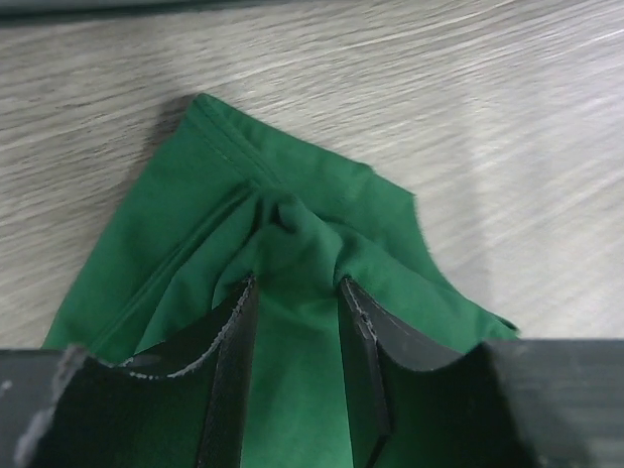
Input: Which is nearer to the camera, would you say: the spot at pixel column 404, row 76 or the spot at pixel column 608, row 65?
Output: the spot at pixel column 404, row 76
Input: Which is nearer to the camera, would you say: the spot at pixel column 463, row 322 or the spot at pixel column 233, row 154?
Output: the spot at pixel column 233, row 154
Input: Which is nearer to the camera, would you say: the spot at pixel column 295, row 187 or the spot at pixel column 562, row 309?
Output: the spot at pixel column 295, row 187
